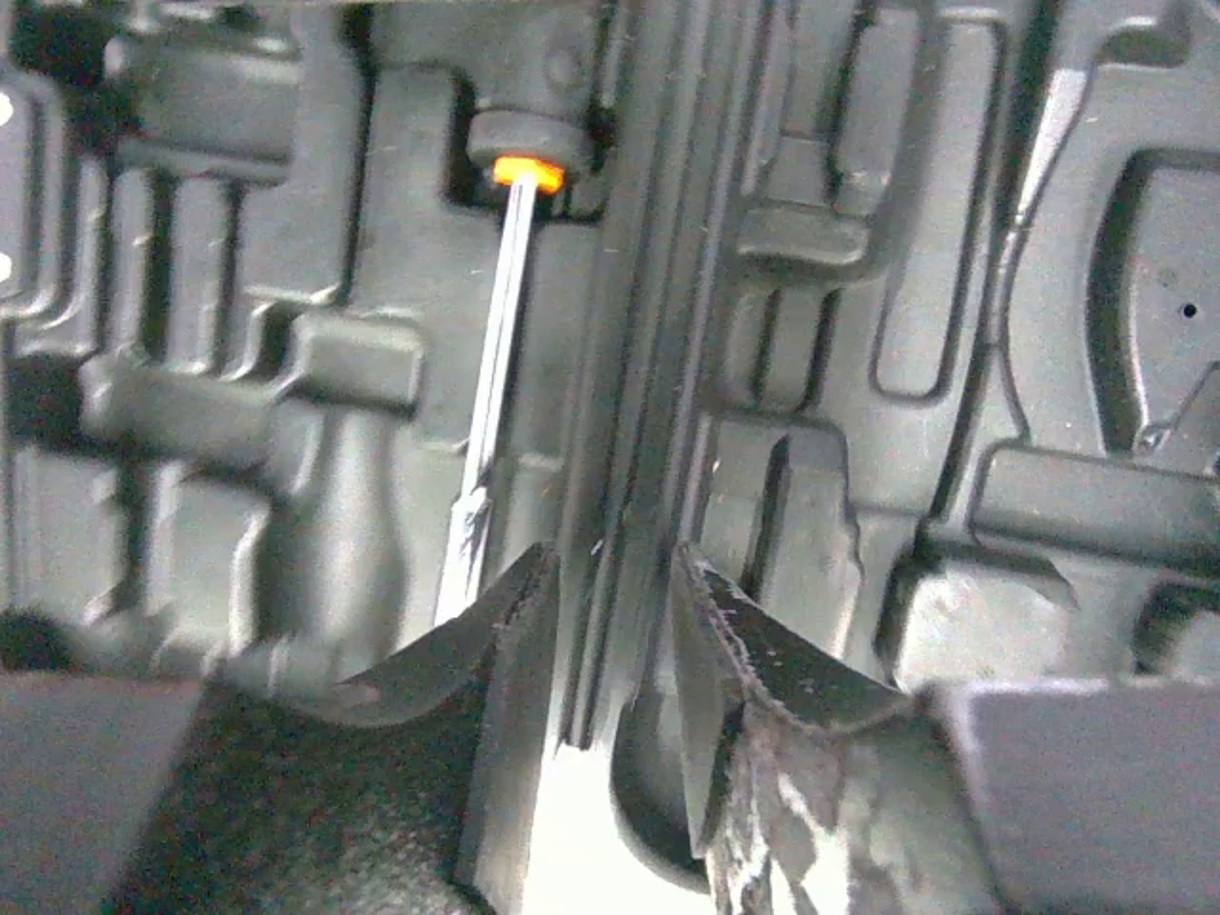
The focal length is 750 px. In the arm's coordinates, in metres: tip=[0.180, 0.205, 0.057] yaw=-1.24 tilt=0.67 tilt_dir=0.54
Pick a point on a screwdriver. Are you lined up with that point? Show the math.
Screwdriver: at (527, 176)
Where the gripper would land if lowered vertically: (615, 556)
Offset right in the image ≈ -0.017 m
Offset up in the image ≈ 0.074 m
Image right, in the arm's axes = (cos(yaw), sin(yaw)) = (cos(-1.24), sin(-1.24)) = (0.325, -0.946)
Image up, in the arm's axes = (-sin(yaw), cos(yaw)) = (0.946, 0.325)
Move = offset right · image right + offset up · image up = -0.017 · (0.325, -0.946) + 0.074 · (0.946, 0.325) = (0.064, 0.040) m
Goal = tip + move = (0.180, 0.205) + (0.064, 0.040) = (0.244, 0.245) m
Distance to move = √(0.064² + 0.040²) = 0.075 m
Lined up (within 0.02 m)? 0.075 ≥ 0.02, so no
